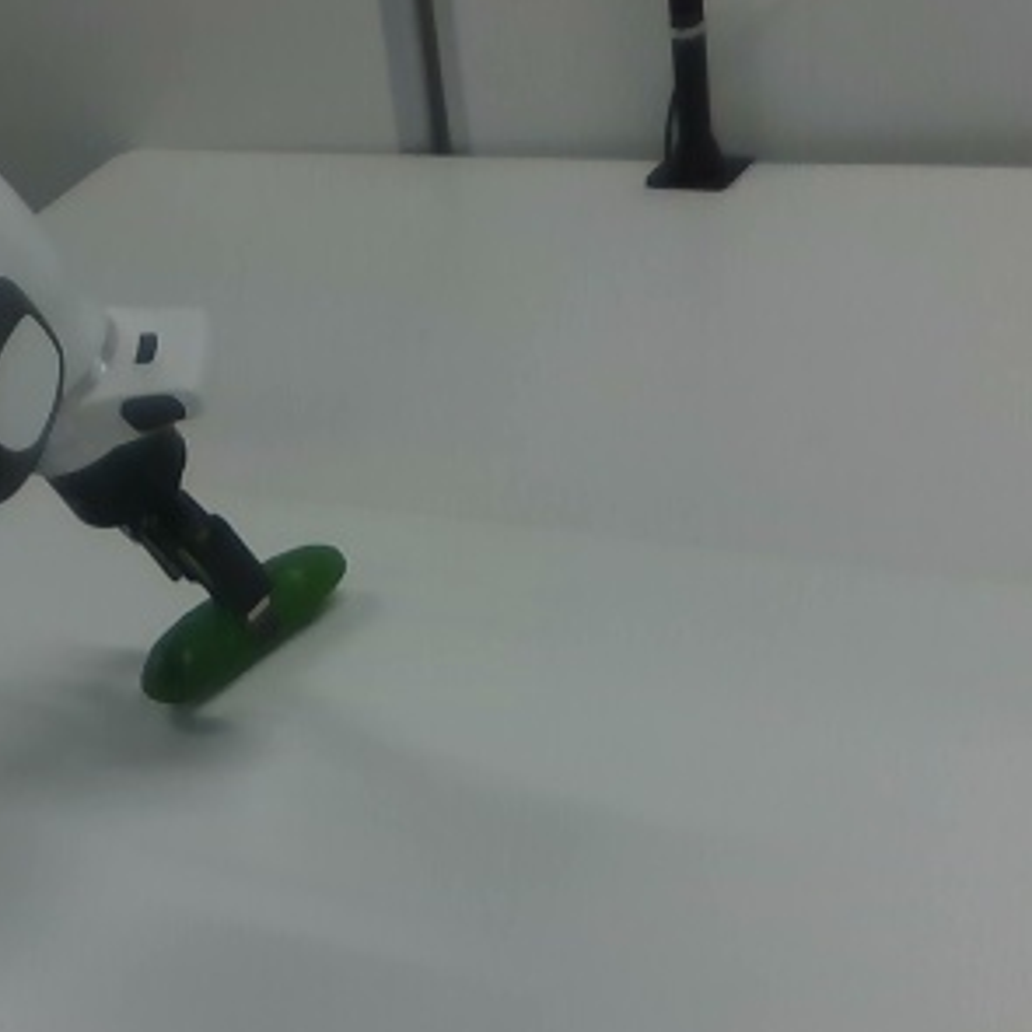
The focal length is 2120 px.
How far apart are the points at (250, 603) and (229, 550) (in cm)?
3.6
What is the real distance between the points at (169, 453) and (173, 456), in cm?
0.4
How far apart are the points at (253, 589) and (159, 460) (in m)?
0.091
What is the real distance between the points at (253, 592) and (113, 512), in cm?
9.0
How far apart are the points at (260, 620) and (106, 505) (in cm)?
12.0
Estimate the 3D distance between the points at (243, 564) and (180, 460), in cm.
6.7
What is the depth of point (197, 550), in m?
1.145
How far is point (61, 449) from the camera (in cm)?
110.7
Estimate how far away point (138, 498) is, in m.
1.147
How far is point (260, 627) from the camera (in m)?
1.209
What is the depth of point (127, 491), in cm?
114.2
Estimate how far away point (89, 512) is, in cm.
115.7
